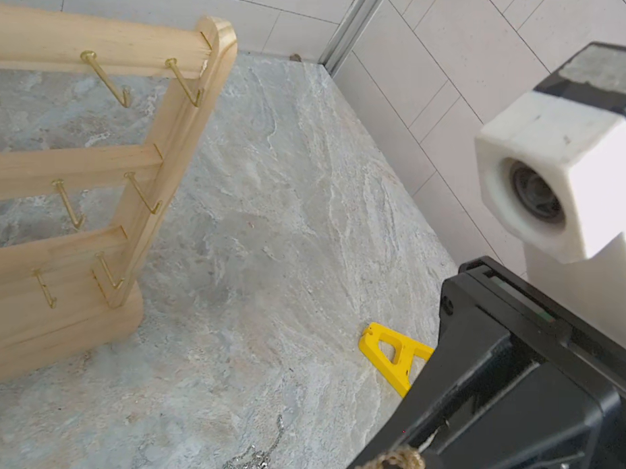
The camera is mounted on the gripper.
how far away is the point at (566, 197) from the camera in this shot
9.3 cm
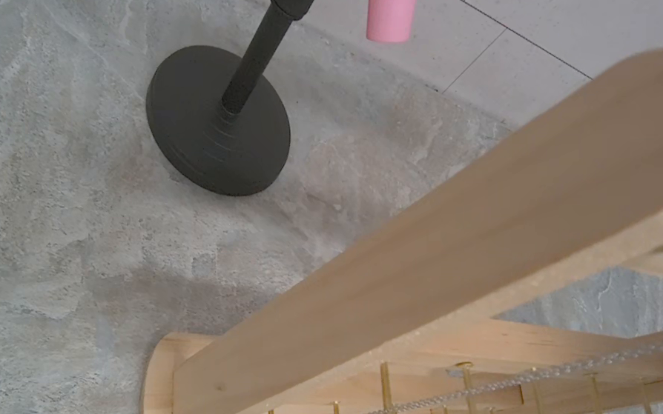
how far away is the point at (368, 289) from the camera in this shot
13.5 cm
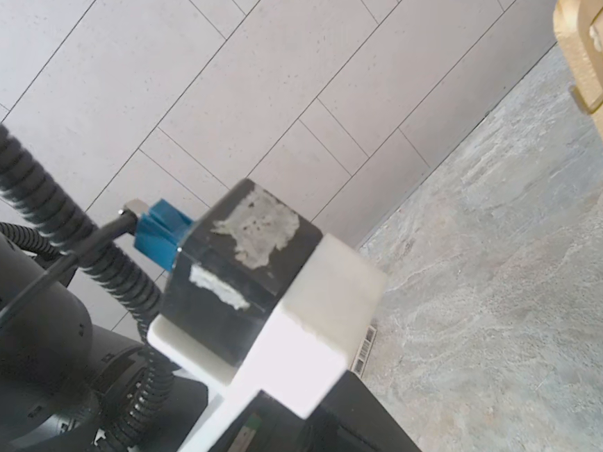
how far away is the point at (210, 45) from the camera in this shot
61.5 cm
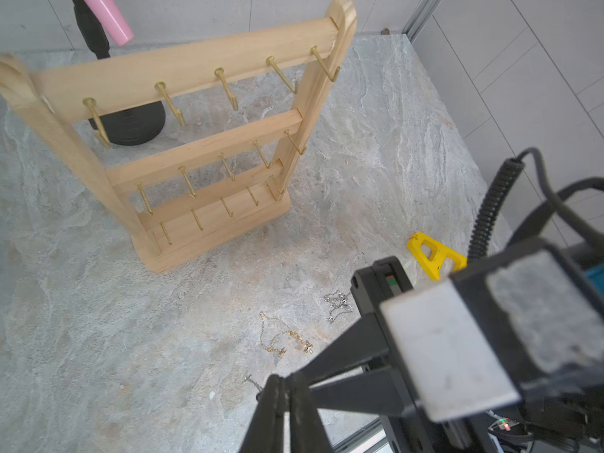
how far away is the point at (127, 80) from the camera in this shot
14.2 cm
